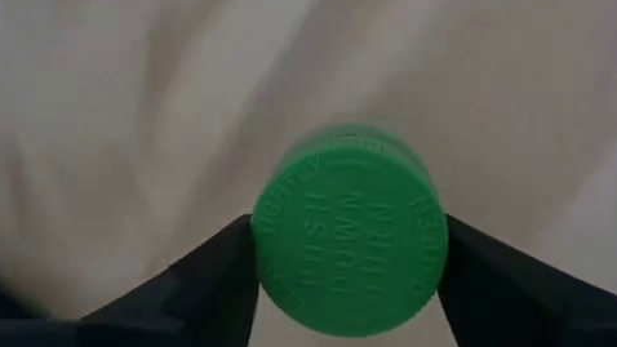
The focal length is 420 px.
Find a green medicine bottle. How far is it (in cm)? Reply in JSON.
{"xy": [351, 247], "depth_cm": 9.0}
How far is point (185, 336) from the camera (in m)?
0.058
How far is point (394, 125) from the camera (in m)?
0.183
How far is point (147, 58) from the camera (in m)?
0.192
